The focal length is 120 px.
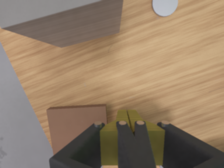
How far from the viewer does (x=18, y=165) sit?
115 mm

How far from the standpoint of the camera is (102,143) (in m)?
0.072

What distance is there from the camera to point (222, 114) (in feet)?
0.332

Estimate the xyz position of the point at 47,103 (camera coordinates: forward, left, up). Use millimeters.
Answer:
(104, 56, -17)

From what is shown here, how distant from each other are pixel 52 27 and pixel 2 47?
0.249 feet

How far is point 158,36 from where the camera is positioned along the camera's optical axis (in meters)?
0.093

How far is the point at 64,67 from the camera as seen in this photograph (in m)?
0.099

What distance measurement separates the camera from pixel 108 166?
11.2 centimetres

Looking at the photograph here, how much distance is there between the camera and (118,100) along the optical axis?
0.102 meters

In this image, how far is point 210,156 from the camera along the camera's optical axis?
4.9 cm

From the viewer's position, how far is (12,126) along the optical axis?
10.9 cm

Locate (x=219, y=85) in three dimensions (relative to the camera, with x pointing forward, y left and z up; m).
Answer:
(0.098, -0.087, -0.001)

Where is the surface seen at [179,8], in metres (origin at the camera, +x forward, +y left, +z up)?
(0.089, -0.050, 0.056)
